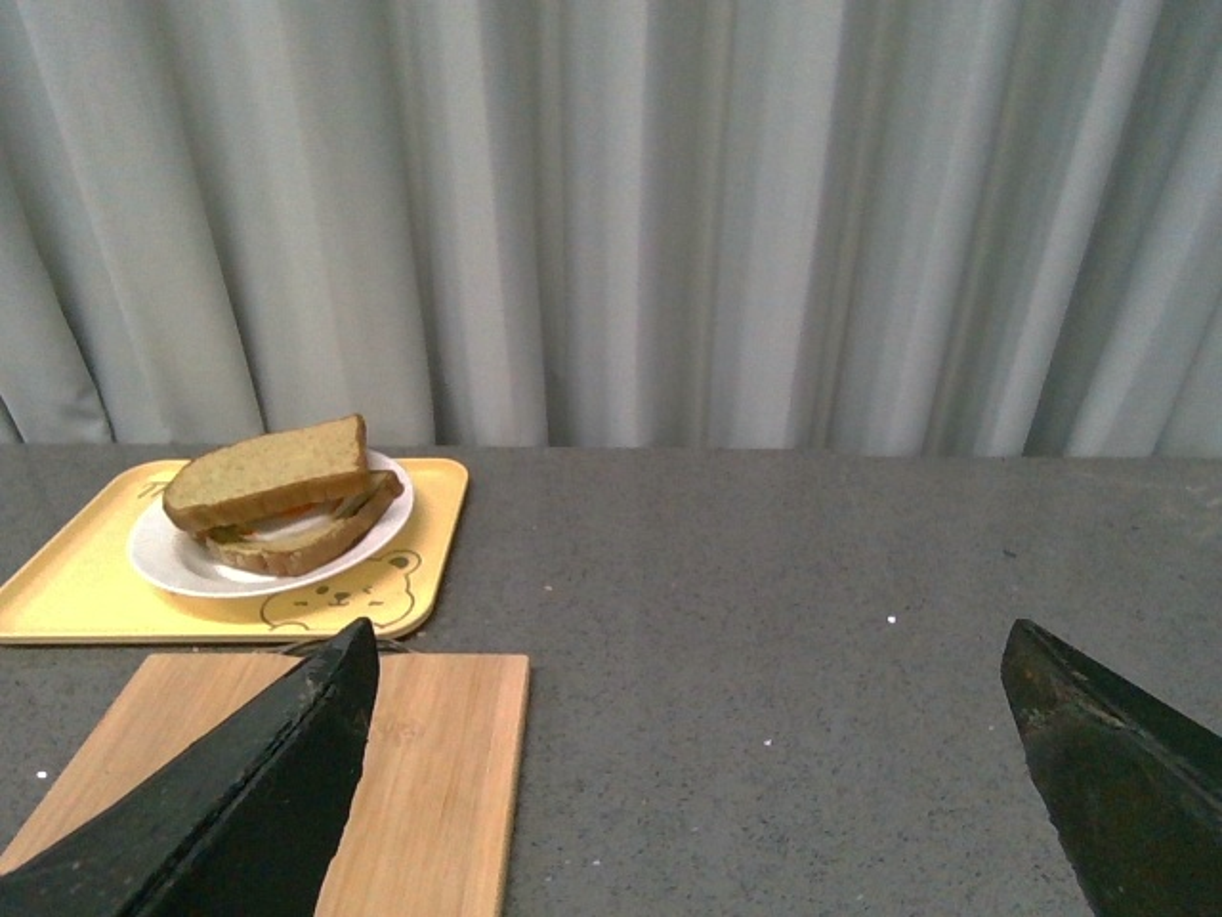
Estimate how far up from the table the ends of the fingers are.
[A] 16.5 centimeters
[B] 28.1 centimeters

[B]

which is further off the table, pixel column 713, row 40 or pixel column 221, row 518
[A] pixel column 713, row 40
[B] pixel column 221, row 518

[A]

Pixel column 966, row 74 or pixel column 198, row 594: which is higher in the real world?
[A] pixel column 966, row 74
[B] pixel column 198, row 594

[A]

